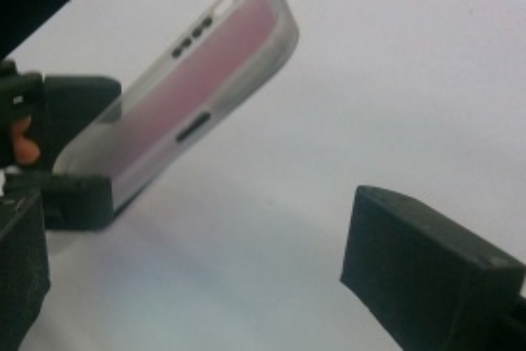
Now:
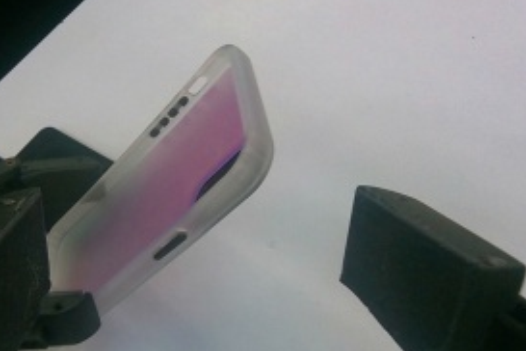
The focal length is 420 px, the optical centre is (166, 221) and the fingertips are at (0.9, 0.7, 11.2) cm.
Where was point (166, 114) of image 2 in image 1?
[189, 34]
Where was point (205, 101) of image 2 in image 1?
[228, 22]
